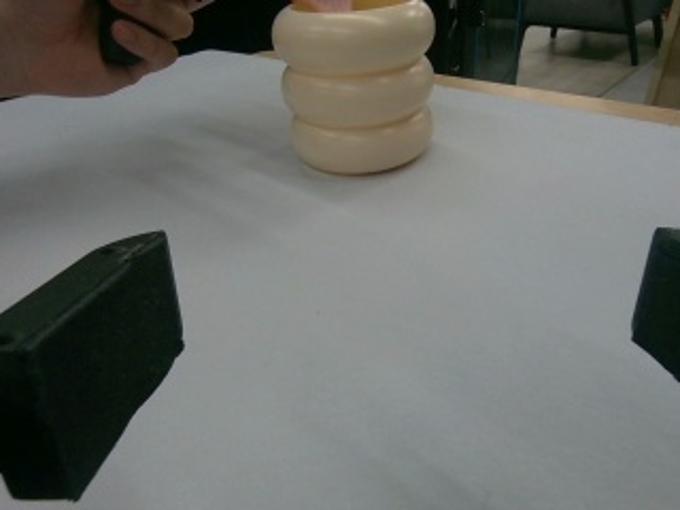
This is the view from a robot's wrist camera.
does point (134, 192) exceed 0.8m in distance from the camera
no
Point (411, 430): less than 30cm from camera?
yes
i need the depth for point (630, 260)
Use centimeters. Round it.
That's 21cm.
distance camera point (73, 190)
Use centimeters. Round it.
It's 34cm away.
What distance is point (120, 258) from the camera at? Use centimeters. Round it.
Estimated at 8cm.
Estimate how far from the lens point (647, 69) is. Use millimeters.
Around 2699mm.
